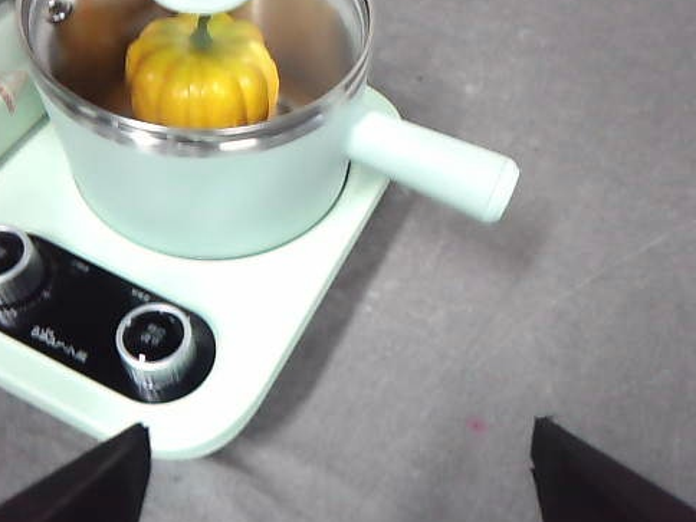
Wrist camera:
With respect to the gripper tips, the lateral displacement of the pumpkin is 2.8 inches left.
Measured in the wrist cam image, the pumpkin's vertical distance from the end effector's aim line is 2.1 inches up.
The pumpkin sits 13.0 inches from the camera.
